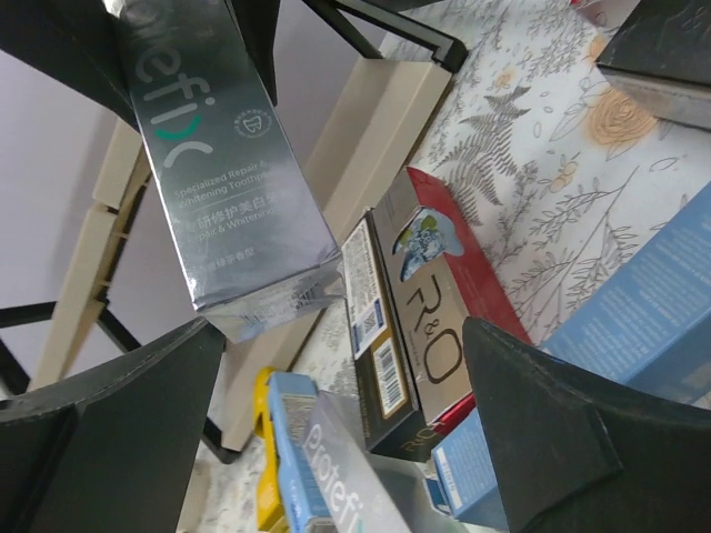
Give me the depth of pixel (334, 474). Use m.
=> roughly 0.265 m
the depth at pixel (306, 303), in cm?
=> roughly 13.6 cm
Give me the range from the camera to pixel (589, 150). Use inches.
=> roughly 9.0 in
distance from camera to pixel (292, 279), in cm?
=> roughly 11.9 cm
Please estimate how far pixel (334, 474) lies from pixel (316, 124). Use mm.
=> roughly 491 mm
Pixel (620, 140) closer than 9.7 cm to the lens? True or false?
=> false
